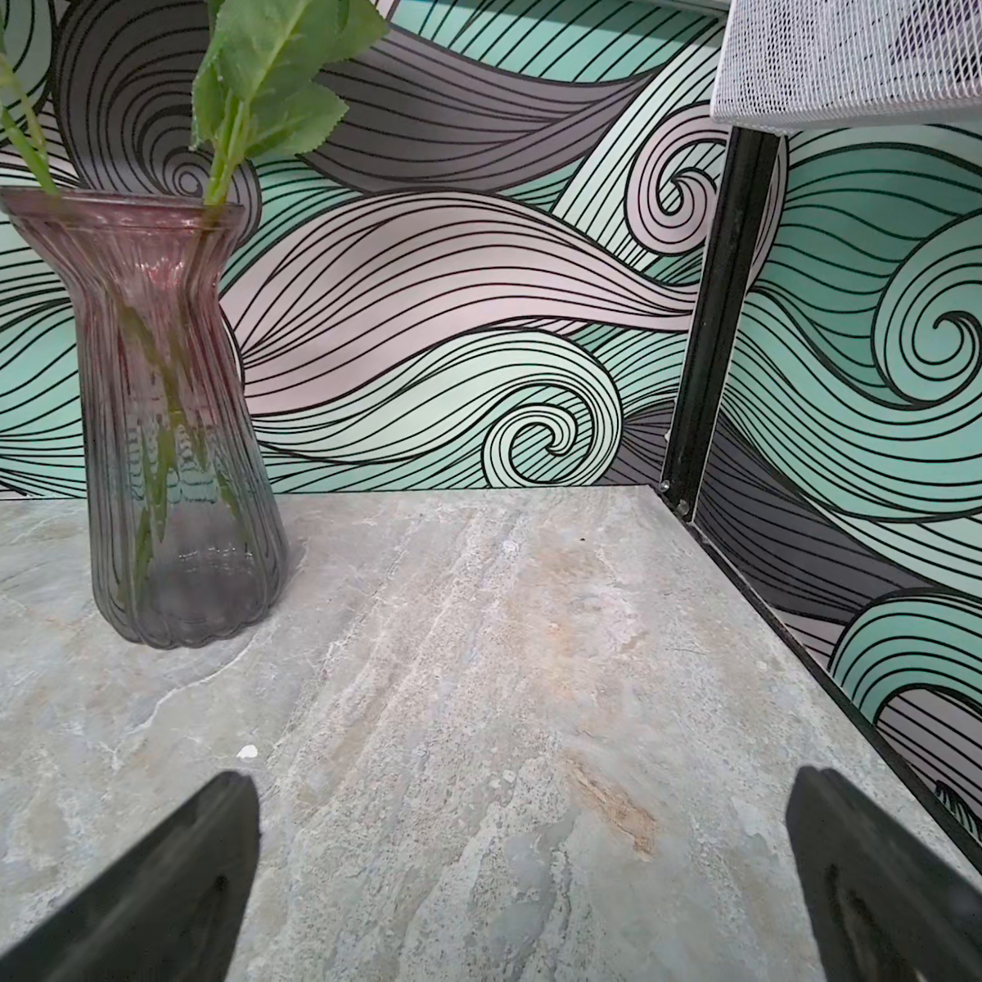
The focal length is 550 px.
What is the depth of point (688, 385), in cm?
53.9
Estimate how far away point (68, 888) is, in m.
0.204
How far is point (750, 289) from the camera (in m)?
0.484
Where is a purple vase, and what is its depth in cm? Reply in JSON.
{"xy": [184, 516], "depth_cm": 29.1}
